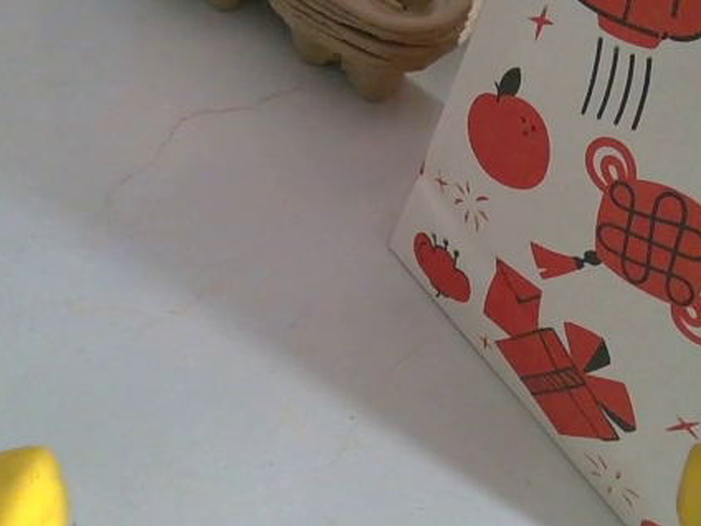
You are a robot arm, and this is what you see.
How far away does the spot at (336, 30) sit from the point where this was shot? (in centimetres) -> 31.7
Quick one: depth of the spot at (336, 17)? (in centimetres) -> 31.2
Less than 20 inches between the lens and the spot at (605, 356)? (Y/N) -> Y
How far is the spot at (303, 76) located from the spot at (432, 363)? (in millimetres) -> 182
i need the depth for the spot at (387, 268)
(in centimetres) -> 30.9
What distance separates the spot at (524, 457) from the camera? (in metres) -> 0.272
